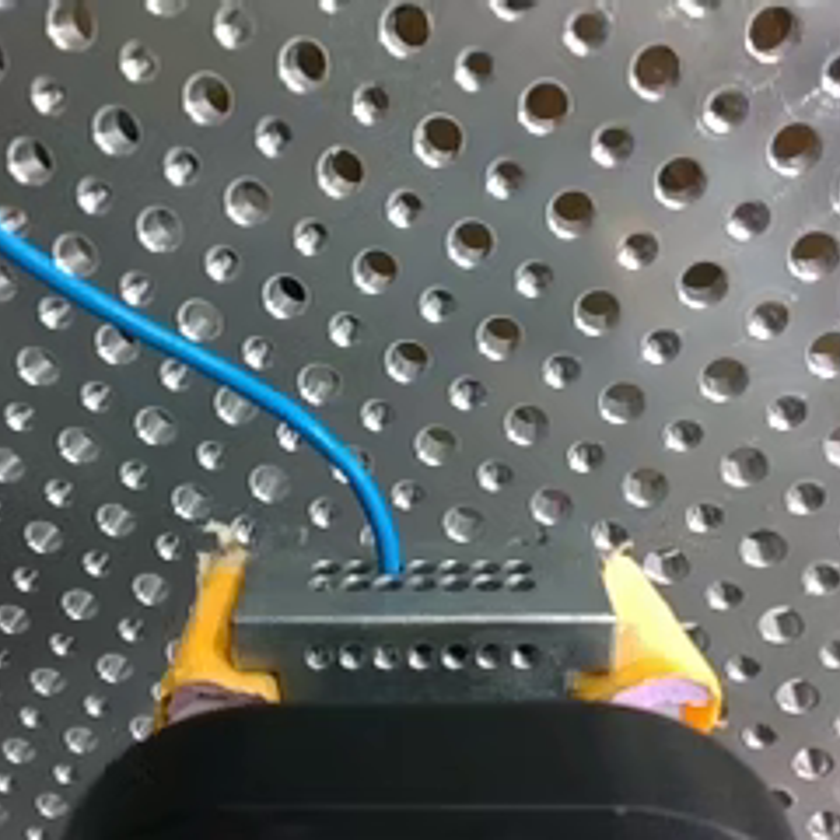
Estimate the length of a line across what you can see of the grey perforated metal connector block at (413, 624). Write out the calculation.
True size ≈ 3.9 cm
Endpoints: (236, 624), (614, 624)
Apparent size = 614 - 236 = 378 px
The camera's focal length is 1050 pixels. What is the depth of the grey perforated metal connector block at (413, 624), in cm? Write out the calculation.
Depth = focal length × true size / apparent size = 1050 × 3.9 / 378 = 10.8 cm
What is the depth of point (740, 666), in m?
0.244
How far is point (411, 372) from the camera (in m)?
0.223
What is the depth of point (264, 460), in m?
0.235
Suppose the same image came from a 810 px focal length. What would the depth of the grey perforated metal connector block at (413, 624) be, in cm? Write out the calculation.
Depth = focal length × true size / apparent size = 810 × 3.9 / 378 = 8.4 cm
